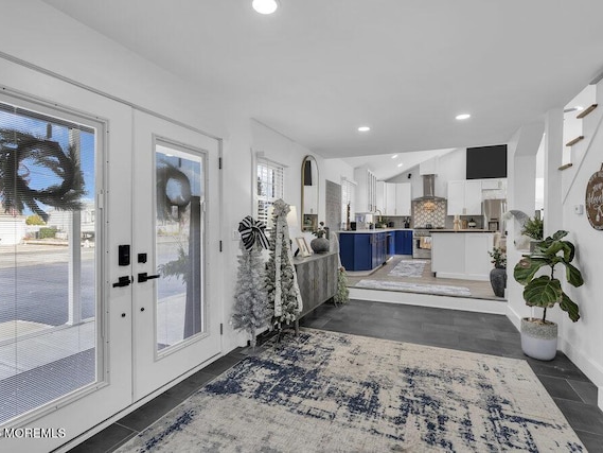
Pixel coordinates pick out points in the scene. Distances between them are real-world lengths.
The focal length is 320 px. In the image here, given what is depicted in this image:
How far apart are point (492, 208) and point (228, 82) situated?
8836mm

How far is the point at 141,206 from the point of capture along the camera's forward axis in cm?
236

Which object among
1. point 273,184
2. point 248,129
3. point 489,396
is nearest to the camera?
point 489,396

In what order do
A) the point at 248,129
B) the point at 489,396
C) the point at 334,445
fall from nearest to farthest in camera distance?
the point at 334,445 < the point at 489,396 < the point at 248,129

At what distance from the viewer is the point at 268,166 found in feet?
13.5

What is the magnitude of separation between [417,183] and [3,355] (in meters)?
11.3

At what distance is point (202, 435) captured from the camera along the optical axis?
2003 mm

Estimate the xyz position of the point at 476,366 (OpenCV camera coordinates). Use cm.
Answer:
(163, 130, 301)

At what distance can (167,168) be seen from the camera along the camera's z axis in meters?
2.61

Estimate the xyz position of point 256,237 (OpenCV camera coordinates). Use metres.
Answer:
(-0.46, 0.11, 3.30)

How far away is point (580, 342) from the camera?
300cm

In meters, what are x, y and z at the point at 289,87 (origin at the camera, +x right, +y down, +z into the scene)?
(-0.11, -1.25, 2.90)

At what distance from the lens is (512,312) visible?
438 centimetres

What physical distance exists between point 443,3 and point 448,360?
2.93 metres

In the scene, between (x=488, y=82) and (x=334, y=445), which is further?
(x=488, y=82)

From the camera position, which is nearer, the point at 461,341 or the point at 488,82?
the point at 488,82

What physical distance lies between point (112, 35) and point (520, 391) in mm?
3927

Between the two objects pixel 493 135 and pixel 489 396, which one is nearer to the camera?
pixel 489 396

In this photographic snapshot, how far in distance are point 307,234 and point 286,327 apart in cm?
167

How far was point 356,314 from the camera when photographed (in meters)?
4.69

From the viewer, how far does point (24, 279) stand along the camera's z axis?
1744mm

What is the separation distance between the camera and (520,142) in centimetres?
410

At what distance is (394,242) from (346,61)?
9.62m
